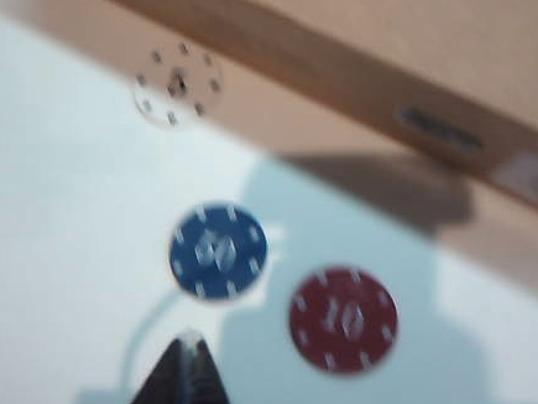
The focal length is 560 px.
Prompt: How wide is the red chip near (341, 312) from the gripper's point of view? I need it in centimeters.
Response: around 3.9 cm

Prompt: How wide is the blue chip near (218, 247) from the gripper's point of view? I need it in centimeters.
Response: around 3.8 cm

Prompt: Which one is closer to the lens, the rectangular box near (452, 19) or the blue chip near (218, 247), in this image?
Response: the rectangular box

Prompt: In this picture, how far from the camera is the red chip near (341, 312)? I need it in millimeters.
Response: around 209 mm

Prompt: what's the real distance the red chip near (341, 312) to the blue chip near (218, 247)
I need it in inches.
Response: around 2.1 in

